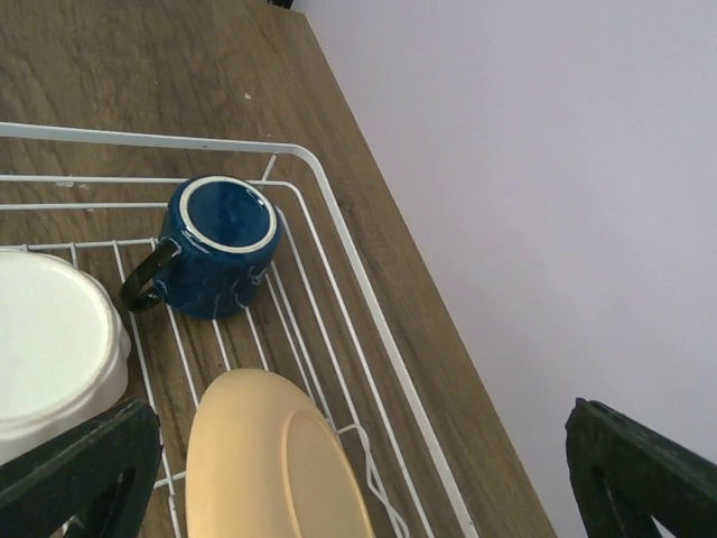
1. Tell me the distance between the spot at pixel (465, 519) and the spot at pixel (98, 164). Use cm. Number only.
41.6
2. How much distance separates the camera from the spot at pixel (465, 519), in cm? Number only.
28.2
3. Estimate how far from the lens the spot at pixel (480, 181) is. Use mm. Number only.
485
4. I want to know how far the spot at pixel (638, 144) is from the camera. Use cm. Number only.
35.9
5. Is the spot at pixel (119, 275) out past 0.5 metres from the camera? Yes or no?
No
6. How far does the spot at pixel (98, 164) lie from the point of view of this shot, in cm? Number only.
39.5
